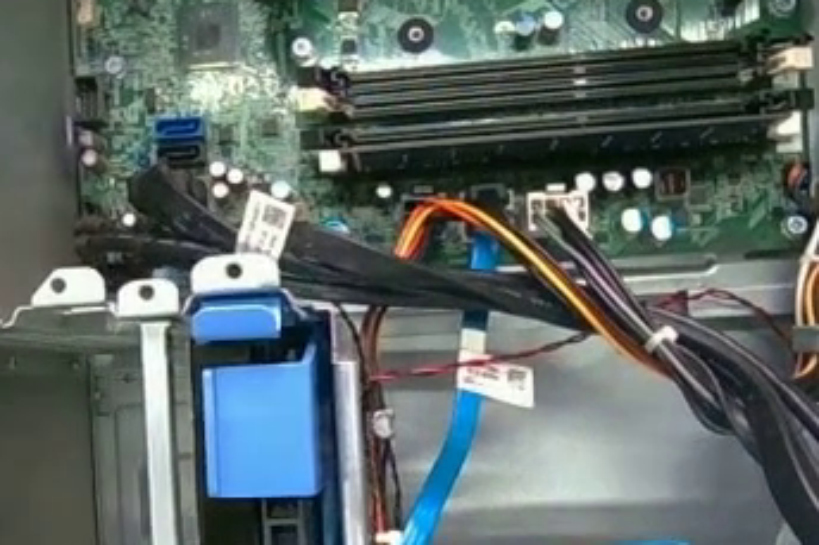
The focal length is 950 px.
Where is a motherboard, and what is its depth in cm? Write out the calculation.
Pixel: (358, 15)
Edge pixels: (74, 34), (805, 34)
Size in pixels = 805 - 74 = 731 px
True size ~ 24.6 cm
Distance from the camera = focal length * true size / size in pixels = 950 * 24.6 / 731 = 32.0 cm
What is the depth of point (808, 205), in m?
0.30
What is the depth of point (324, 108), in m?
0.31
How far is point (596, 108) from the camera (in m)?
0.31
